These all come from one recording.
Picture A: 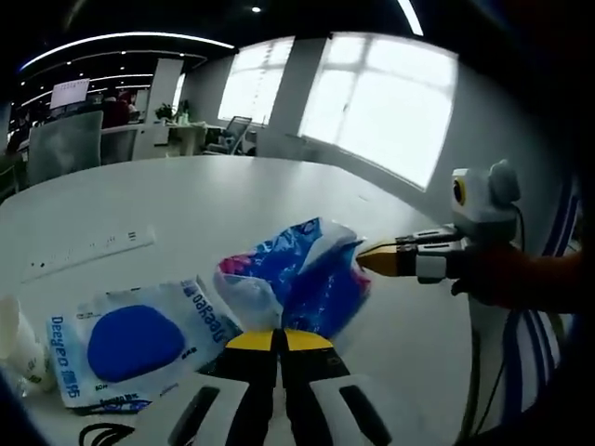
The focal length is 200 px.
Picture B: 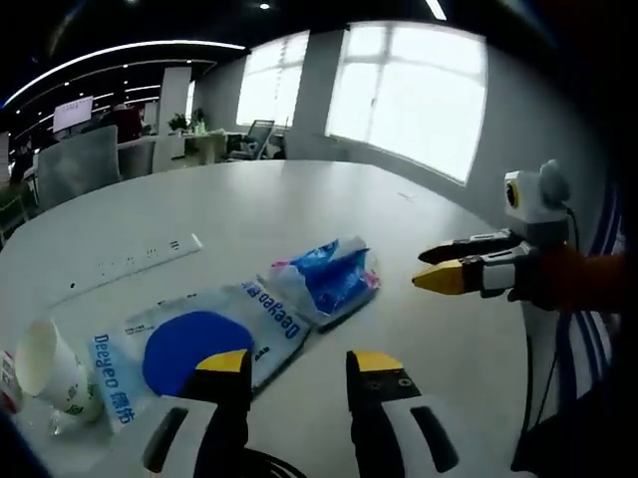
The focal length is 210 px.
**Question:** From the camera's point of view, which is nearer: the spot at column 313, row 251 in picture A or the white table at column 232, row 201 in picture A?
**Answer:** spot at column 313, row 251 in picture A

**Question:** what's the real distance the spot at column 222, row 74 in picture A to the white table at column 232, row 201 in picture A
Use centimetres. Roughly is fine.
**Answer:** 453

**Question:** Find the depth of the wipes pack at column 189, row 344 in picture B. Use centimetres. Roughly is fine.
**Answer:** 16

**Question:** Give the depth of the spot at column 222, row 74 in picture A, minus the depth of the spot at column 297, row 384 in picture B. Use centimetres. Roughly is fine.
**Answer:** 289

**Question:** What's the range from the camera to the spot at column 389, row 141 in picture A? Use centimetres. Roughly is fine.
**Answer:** 173

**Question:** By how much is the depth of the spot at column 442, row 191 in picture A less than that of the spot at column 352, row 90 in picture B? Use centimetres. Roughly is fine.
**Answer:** 47

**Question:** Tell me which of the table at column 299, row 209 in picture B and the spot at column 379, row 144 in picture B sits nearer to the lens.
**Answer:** table at column 299, row 209 in picture B

